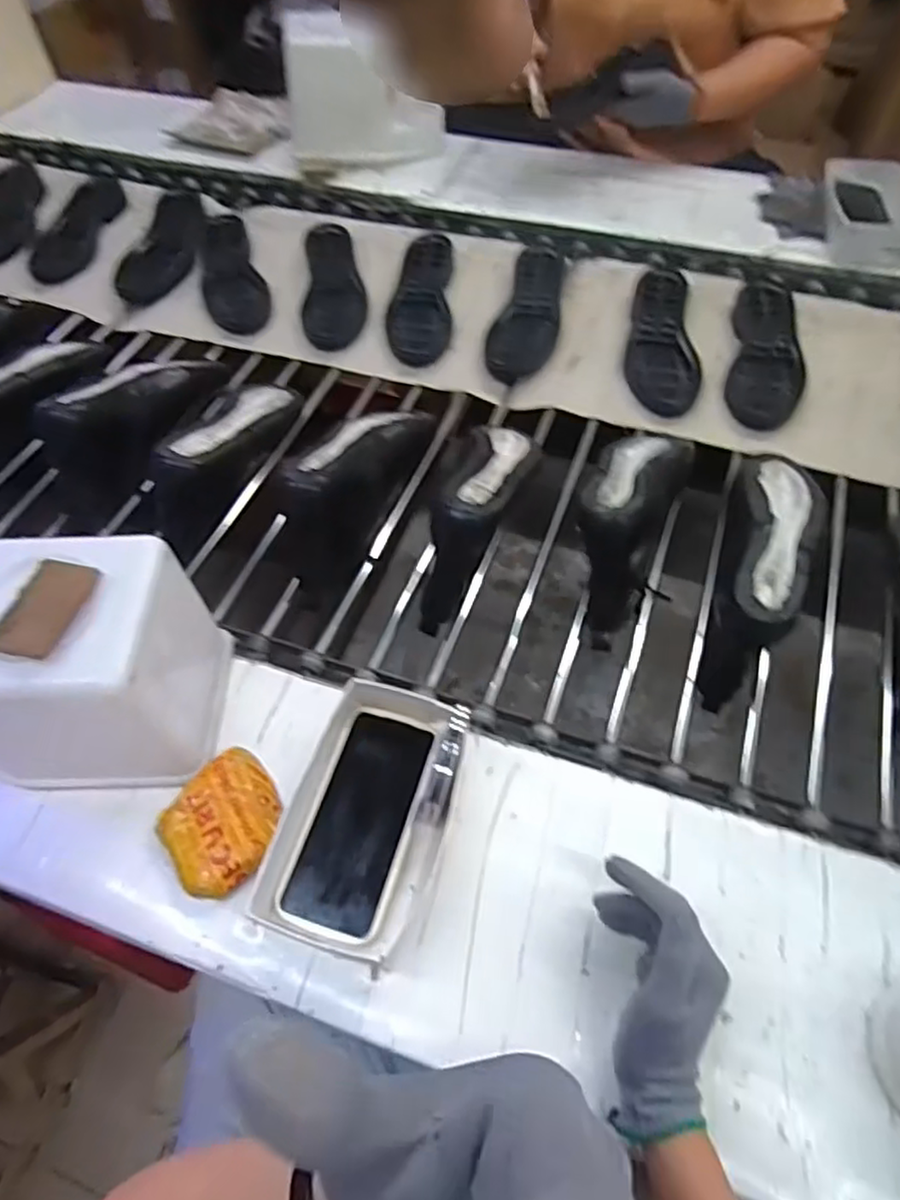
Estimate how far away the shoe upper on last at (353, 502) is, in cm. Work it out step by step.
Endpoints: (422, 413), (314, 602)
Real size ~ 23.1 cm
Apparent size = sqrt((422 - 314)**2 + (602 - 413)**2) = 218 px
Focal length ~ 680 px
Depth = focal length * real size / apparent size = 680 * 23.1 / 218 = 72.1 cm
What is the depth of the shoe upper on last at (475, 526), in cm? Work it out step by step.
Endpoints: (525, 434), (419, 629)
Real size ~ 22.6 cm
Apparent size = sqrt((525 - 419)**2 + (629 - 434)**2) = 222 px
Depth = focal length * real size / apparent size = 680 * 22.6 / 222 = 69.2 cm
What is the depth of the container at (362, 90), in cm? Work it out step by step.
Endpoints: (289, 109), (443, 110)
Real size ~ 25.2 cm
Apparent size = sqrt((443 - 289)**2 + (110 - 109)**2) = 154 px
Depth = focal length * real size / apparent size = 680 * 25.2 / 154 = 111.3 cm
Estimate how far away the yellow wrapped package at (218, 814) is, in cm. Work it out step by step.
Endpoints: (175, 873), (271, 777)
Real size ~ 10.5 cm
Apparent size = sqrt((271 - 175)**2 + (873 - 777)**2) = 136 px
Depth = focal length * real size / apparent size = 680 * 10.5 / 136 = 52.5 cm
